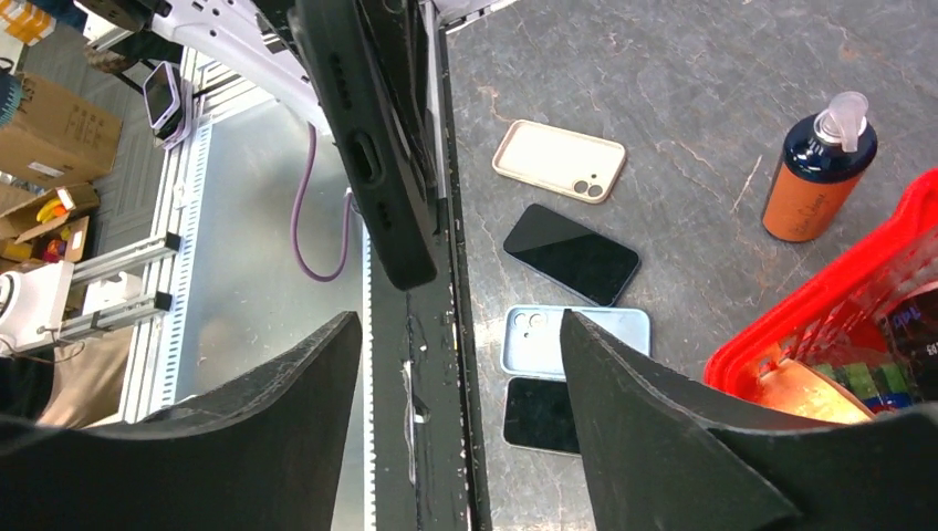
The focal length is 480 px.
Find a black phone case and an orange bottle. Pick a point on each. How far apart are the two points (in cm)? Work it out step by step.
Black phone case: at (326, 28), depth ≈ 9.9 cm
Orange bottle: at (829, 149), depth ≈ 32.4 cm
Gap in the image plane ≈ 28.0 cm
Depth gap = 32.4 − 9.9 = 22.5 cm
Straight-line distance = √(gap in the image plane² + depth gap²) = √(28.0² + 22.5²) = 35.9 cm
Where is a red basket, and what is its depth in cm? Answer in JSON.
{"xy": [864, 282], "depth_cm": 23.0}
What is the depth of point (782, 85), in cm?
49.8
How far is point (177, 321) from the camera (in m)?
0.761
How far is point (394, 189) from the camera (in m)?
0.112
